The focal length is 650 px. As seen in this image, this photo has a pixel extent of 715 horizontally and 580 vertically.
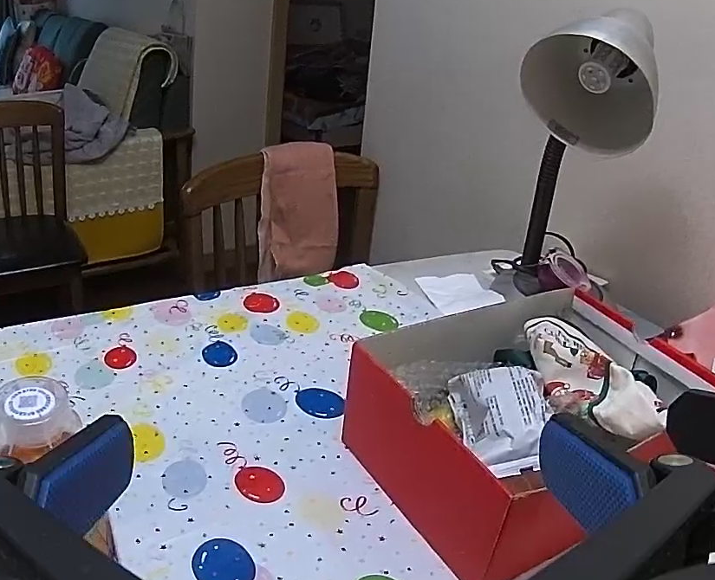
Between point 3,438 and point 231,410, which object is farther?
point 231,410

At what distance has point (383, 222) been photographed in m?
1.368

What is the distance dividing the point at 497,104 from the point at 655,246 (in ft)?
1.203

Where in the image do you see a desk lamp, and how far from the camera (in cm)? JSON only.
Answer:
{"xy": [583, 123], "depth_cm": 60.4}

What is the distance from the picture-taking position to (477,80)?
1.061m

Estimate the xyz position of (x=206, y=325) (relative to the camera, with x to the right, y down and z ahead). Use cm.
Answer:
(-16.9, 4.1, 71.6)

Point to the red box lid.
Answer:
[648,335]

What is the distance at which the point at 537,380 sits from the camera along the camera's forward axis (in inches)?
19.02

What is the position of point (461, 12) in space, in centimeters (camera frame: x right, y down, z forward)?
(18.5, -48.3, 105.2)

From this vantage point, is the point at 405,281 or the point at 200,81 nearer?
the point at 405,281

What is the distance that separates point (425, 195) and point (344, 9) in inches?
128.38

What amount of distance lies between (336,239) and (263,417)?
0.765m

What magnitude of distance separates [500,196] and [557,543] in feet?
2.396

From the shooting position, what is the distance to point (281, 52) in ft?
7.211

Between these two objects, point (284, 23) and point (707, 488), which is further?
point (284, 23)

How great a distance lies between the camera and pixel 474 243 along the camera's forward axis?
1.153 metres

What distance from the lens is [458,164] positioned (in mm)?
1146

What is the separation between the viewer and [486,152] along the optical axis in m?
1.083

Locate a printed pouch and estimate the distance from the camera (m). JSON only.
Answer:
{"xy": [566, 352], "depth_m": 0.515}

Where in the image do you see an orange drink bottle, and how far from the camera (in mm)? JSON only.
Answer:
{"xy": [37, 417], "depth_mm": 288}

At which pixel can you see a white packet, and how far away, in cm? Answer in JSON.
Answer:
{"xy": [497, 404], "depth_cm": 45.8}

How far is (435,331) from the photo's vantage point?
1.866ft
